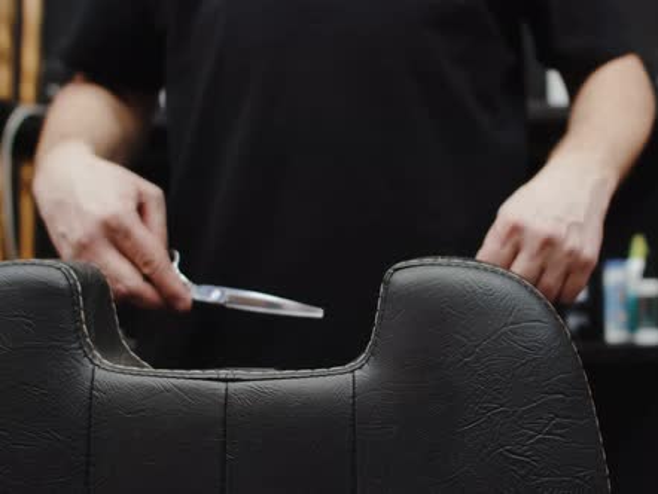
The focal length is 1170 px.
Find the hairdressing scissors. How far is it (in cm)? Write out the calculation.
Position in the image: (244, 298)
Edge pixels: (174, 270), (322, 317)
Size in pixels = sqrt((322 - 174)^2 + (317 - 270)^2) = 155 px
Real size ≈ 13.0 cm
Distance from the camera = focal length * real size / size in pixels = 1170 * 13.0 / 155 = 98.1 cm
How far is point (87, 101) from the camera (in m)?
1.15
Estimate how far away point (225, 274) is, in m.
1.07
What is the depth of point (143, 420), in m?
0.81
